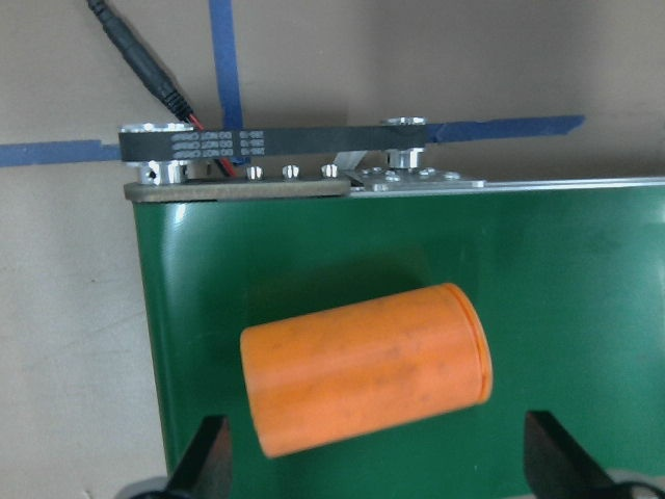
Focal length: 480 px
Q: Along the gripper frame's vertical axis, how far is the orange cylinder from where the gripper points? Answer in cm.
A: Up: 1.8 cm.
